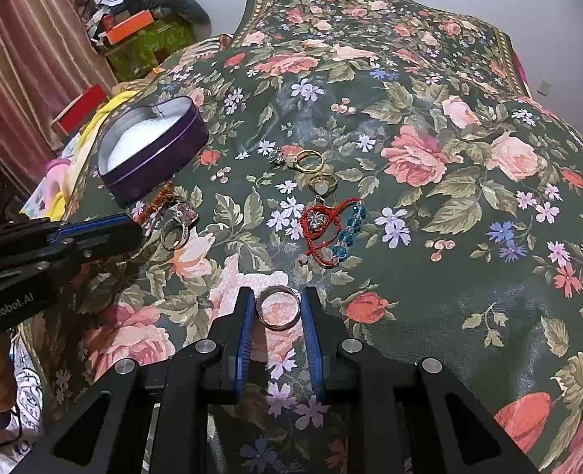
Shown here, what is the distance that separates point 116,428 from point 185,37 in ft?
6.26

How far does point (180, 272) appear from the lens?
14.2cm

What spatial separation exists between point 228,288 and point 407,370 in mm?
96

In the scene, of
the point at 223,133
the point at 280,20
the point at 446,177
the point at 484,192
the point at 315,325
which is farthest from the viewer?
the point at 280,20

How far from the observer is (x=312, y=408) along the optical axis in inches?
3.52

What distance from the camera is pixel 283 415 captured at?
0.292 ft

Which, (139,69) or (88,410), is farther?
(139,69)

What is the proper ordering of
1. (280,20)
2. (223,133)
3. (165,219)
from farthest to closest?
(280,20) → (223,133) → (165,219)

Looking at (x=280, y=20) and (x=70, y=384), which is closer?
(x=70, y=384)

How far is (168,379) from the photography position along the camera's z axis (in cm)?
6.0

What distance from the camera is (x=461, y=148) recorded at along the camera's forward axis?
147mm

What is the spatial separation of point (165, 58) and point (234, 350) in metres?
1.36

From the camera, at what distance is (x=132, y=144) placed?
185 millimetres

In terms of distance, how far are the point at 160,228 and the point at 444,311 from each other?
17.1cm

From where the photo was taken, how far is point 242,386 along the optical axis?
6.8 centimetres

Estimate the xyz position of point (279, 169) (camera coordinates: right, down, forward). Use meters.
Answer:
(-0.008, -0.046, 0.178)

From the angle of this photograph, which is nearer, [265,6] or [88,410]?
[88,410]

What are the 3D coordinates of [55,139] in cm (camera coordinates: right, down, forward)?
(-143.7, -59.6, 104.9)

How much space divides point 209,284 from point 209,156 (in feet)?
0.35

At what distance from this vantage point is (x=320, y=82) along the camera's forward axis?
0.630 ft

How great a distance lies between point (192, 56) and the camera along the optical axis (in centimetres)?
84.6

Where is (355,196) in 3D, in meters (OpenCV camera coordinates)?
(0.039, -0.024, 0.156)

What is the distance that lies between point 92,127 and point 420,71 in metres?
0.57
